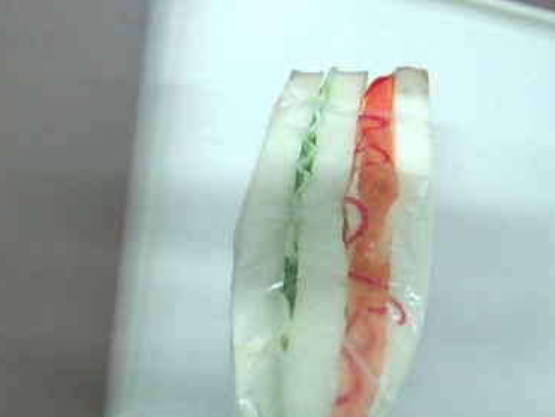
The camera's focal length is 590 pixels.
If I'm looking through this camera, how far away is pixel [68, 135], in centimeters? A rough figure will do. It's 28 centimeters away.
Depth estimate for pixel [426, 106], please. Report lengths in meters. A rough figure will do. The camera is 0.15 meters from pixel [426, 106].
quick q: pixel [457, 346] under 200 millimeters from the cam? no
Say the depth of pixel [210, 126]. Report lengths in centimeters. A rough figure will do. Its depth is about 28 centimeters.
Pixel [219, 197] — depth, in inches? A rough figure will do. Estimated at 11 inches.
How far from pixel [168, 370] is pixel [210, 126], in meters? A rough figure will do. Best guess: 0.12 meters.
